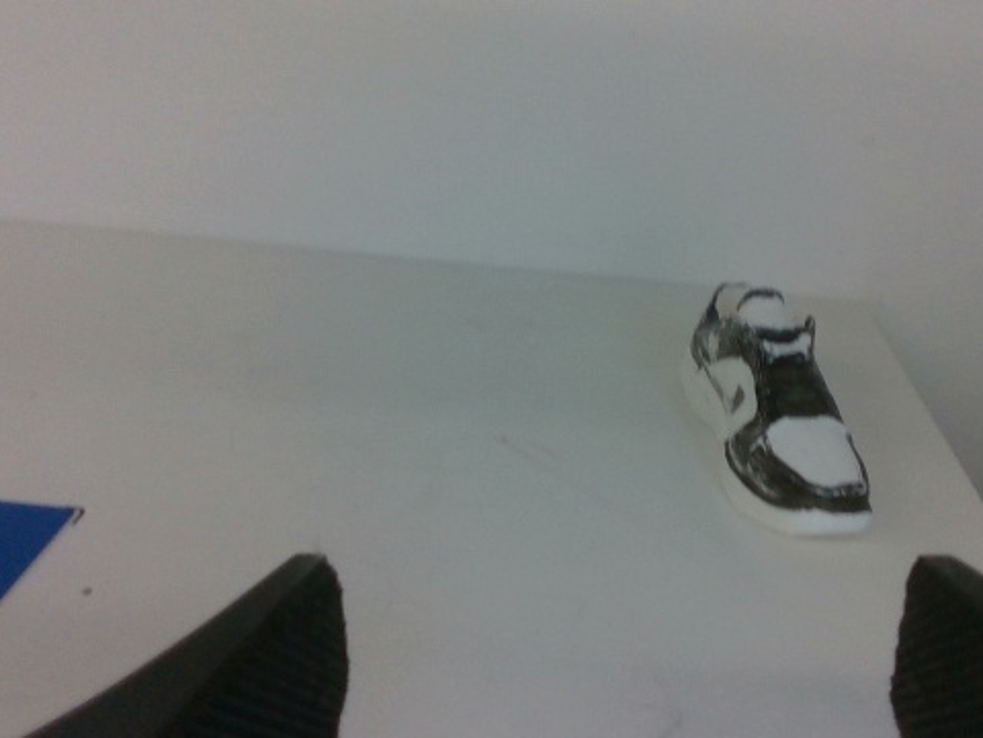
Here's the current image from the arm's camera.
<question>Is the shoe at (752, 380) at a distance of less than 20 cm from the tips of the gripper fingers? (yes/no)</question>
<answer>No</answer>
